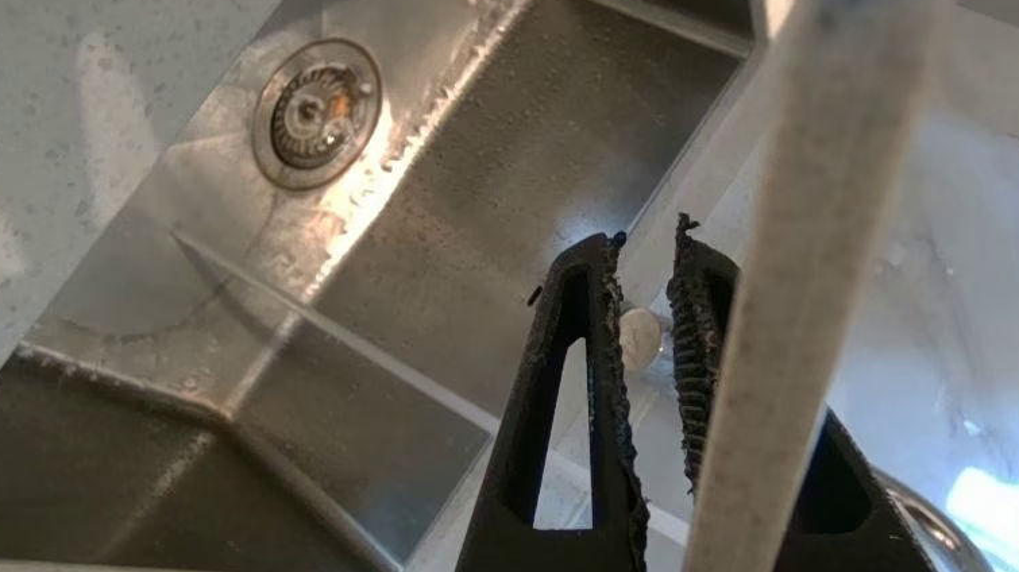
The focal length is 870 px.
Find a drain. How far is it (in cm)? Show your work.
Pixel: (315, 119)
Edge pixels: (281, 184), (351, 43)
Apparent size = √((351 − 281)² + (184 − 43)²) = 157 px
True size ≈ 11.6 cm
Distance = focal length × true size ÷ apparent size = 870 × 11.6 ÷ 157 = 64.3 cm
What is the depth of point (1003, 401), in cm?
68.1
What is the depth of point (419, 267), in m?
0.716
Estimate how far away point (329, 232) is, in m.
0.704
